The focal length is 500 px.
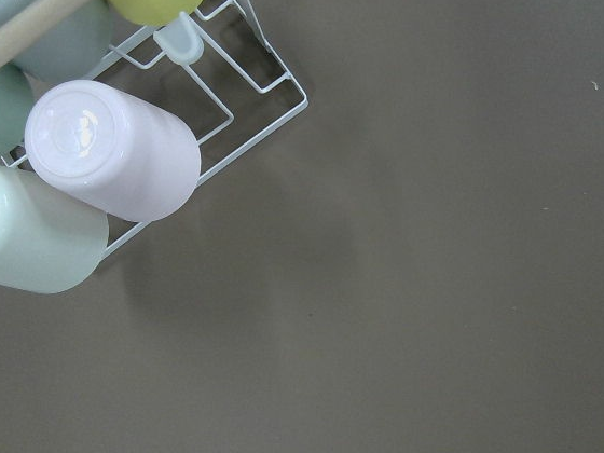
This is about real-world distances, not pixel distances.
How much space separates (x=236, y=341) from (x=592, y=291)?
0.902ft

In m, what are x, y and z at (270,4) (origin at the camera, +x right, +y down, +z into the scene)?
(-0.026, -0.181, 0.408)

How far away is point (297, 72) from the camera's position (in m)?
0.403

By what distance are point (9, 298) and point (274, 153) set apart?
245 mm

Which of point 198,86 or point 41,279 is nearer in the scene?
point 41,279

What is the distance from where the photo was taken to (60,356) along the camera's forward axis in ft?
1.335

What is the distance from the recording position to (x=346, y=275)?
0.391m

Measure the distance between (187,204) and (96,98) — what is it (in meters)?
0.168

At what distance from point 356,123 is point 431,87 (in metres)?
0.066

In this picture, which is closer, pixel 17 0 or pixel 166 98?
pixel 17 0

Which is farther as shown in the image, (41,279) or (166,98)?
(166,98)

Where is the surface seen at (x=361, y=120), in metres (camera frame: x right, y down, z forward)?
(0.048, -0.084, 0.397)

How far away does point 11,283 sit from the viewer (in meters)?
0.276

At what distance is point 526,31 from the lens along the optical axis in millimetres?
389

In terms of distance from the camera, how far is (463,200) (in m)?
0.386

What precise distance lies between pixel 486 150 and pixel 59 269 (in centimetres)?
31.0

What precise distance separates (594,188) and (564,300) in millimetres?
89

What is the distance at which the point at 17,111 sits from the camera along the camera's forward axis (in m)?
0.326

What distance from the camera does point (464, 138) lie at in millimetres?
389

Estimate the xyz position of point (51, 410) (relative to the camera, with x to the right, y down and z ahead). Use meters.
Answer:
(-0.199, 0.146, 0.405)

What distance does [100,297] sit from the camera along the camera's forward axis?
40.7 centimetres
